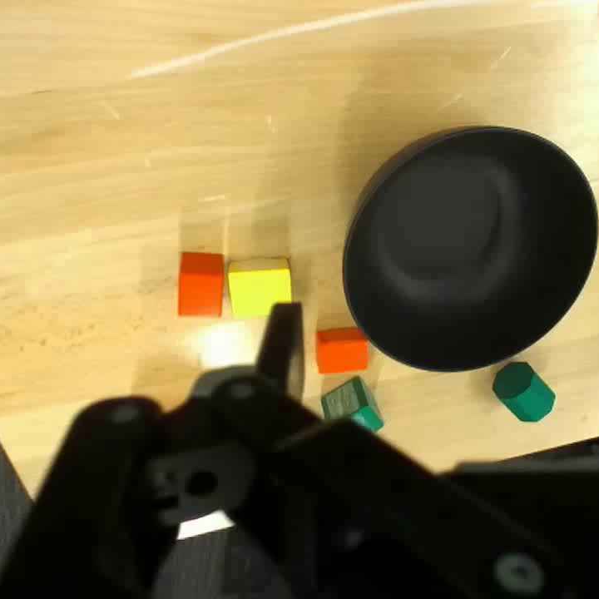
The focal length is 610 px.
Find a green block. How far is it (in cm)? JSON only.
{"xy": [524, 393], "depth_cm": 49.5}
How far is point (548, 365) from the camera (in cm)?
53.0
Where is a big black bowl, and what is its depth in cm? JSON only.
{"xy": [472, 231], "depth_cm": 44.5}
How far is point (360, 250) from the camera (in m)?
0.398
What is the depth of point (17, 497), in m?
1.514
